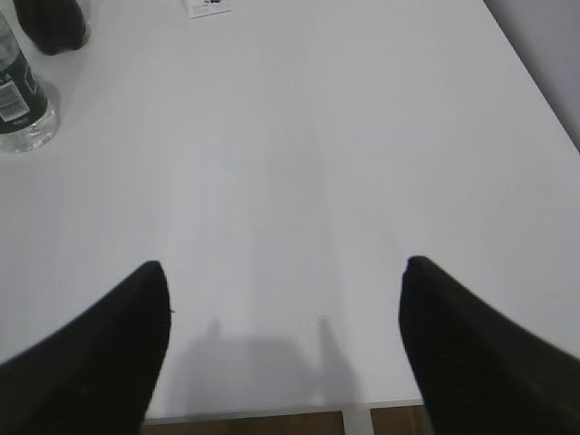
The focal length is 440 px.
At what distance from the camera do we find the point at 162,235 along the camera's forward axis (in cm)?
32.4

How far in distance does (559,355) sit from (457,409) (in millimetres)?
24

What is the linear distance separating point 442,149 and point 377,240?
0.353 feet

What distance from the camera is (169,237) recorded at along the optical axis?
32.3 centimetres

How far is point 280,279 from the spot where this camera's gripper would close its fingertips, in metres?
0.186

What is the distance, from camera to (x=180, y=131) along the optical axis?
38.3cm

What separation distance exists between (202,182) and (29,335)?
0.504ft

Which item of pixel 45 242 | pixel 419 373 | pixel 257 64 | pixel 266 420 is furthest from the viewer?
pixel 257 64

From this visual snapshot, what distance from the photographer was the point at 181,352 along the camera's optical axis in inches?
10.91

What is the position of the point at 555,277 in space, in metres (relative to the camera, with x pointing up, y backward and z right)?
(-0.053, -0.307, 0.181)

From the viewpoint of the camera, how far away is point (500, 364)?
0.072 metres

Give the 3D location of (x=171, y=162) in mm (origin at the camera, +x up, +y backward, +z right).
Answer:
(31, -364, -98)

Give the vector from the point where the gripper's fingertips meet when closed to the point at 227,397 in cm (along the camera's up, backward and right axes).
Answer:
(-9.0, -14.1, -3.7)

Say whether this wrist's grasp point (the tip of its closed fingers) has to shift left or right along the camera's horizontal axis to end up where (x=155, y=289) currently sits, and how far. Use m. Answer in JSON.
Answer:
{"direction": "left", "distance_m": 0.032}

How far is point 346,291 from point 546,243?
150 mm

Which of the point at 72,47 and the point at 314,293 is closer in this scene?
the point at 314,293

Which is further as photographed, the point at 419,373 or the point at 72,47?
the point at 72,47

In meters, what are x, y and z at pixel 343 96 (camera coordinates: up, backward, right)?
(0.096, -0.409, 0.048)

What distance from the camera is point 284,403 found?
0.261m

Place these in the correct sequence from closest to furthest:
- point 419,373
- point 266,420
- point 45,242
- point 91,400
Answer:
point 91,400, point 419,373, point 266,420, point 45,242

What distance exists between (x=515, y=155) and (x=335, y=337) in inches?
8.53

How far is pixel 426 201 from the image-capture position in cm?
34.2

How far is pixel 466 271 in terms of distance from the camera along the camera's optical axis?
309 mm

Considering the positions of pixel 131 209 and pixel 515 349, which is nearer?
pixel 515 349

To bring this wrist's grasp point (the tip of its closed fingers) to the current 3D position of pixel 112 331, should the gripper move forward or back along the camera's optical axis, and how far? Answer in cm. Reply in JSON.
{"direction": "back", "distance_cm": 3.5}

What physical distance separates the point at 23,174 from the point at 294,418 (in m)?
0.277

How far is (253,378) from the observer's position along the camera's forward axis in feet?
0.882
